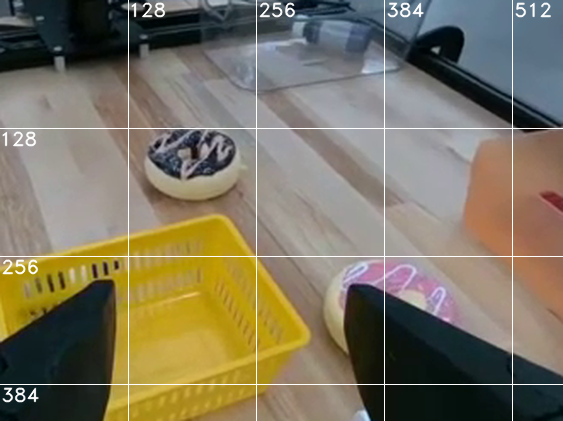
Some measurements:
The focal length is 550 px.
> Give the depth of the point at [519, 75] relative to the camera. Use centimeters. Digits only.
309.1
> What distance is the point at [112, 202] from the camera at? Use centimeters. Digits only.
45.1
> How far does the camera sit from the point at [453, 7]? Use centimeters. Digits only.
385.8
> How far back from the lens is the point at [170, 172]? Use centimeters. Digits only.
45.3
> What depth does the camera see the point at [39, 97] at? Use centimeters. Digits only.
57.9
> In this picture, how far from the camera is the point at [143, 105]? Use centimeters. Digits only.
58.6
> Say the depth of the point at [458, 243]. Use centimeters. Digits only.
46.9
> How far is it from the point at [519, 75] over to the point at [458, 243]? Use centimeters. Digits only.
291.7
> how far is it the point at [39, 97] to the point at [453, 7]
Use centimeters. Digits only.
374.8
